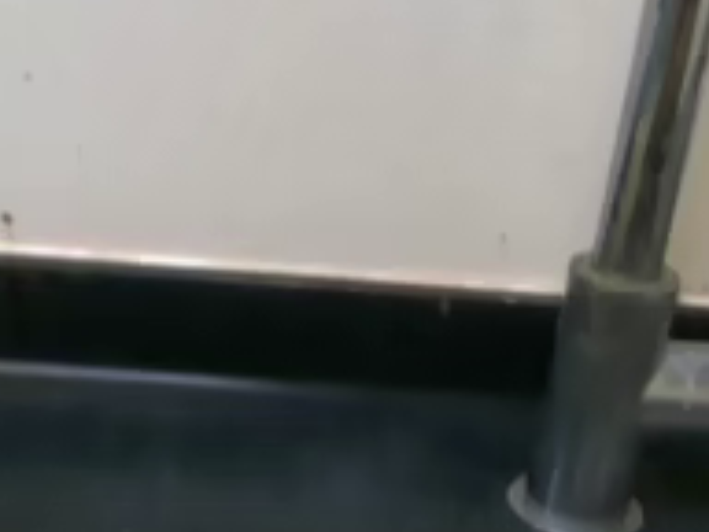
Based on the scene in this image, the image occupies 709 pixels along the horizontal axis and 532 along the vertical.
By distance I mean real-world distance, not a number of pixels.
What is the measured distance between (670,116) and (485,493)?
0.503 feet

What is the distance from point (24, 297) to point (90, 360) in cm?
3.8

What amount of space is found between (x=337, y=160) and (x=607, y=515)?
175 millimetres

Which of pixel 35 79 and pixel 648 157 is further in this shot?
pixel 35 79

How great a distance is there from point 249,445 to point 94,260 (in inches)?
4.02

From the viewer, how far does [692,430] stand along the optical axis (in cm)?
41.5

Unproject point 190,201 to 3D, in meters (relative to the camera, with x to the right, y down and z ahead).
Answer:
(-0.067, -0.026, 0.496)

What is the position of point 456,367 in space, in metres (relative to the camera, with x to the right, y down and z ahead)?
(0.042, 0.043, 0.508)

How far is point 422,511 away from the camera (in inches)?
16.88

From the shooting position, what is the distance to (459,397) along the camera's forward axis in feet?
1.68

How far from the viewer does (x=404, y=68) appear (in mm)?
481

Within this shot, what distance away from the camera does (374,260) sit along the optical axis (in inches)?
19.98

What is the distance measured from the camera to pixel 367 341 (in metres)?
0.50

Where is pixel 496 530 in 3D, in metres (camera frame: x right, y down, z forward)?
(0.050, 0.093, 0.422)

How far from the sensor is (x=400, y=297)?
49.7 centimetres

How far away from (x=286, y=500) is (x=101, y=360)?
12.0cm

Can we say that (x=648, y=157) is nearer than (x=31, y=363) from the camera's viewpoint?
Yes

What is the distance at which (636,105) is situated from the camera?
37.8cm

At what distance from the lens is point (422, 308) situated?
498mm

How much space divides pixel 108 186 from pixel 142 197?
0.01 meters
